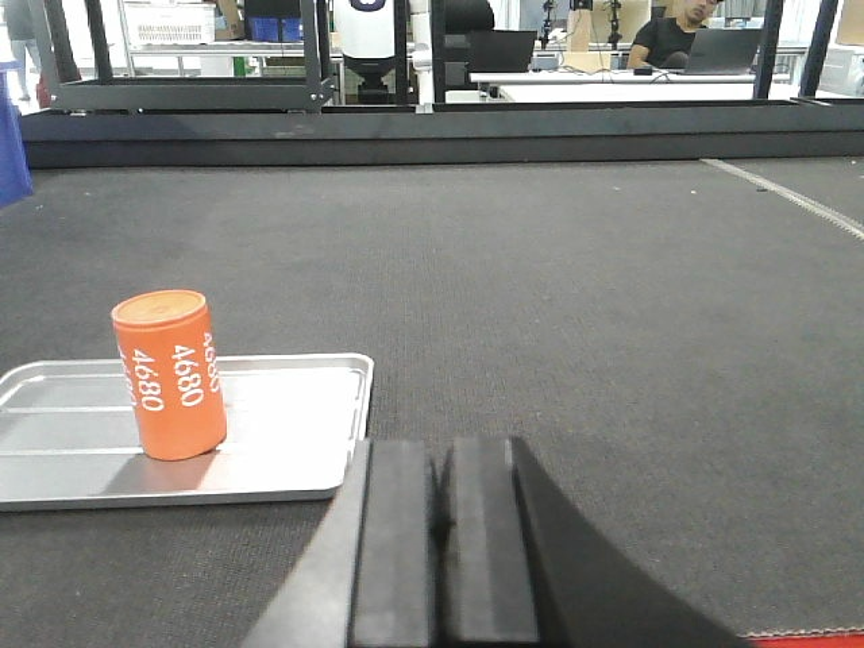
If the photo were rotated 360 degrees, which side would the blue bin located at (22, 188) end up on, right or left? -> left
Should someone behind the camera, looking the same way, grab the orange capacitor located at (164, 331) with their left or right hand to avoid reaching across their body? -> left
